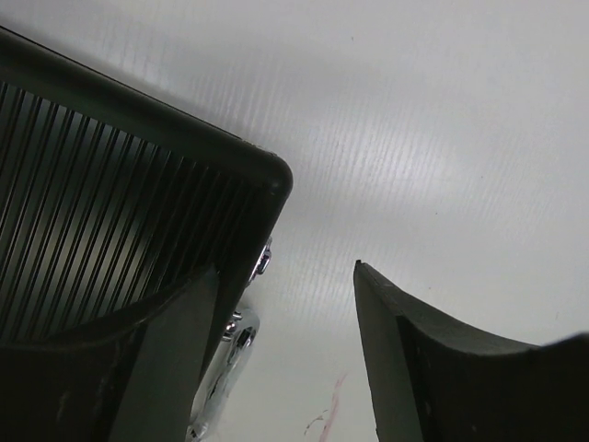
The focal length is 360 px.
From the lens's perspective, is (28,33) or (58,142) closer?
(58,142)

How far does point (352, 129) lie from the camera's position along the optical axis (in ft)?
0.70

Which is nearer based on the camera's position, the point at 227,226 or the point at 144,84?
the point at 227,226

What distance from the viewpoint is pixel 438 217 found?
247 millimetres

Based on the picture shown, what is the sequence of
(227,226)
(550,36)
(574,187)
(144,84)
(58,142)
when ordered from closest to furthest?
(58,142), (227,226), (144,84), (550,36), (574,187)

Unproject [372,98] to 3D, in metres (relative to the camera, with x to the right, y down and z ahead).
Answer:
(0.044, -0.074, 0.210)

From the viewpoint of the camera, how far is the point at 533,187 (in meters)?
0.26

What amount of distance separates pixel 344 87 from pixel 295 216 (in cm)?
8.0

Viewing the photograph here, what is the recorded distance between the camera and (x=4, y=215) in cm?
12.6

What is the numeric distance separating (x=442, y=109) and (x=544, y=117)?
0.08 m

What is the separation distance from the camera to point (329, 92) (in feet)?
0.66

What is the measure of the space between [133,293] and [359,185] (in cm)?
14.2

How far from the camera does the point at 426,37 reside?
0.21 metres

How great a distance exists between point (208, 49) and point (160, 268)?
11.2cm

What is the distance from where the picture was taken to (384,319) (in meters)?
0.10

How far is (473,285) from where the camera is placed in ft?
0.90

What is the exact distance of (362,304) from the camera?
0.13m

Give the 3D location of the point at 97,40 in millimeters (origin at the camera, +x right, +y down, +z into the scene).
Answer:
(-94, -87, 168)

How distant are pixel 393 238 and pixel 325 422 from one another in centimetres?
15.7

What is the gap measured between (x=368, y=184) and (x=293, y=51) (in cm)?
8.9

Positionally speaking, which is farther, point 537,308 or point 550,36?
point 537,308

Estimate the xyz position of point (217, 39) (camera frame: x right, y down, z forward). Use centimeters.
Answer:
(-4.0, -9.4, 18.0)

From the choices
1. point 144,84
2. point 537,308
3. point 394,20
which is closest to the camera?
point 144,84
